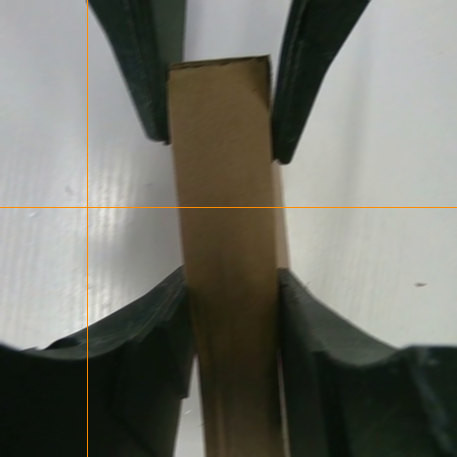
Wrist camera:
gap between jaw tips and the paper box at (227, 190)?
Around 4.9cm to the paper box at (227, 190).
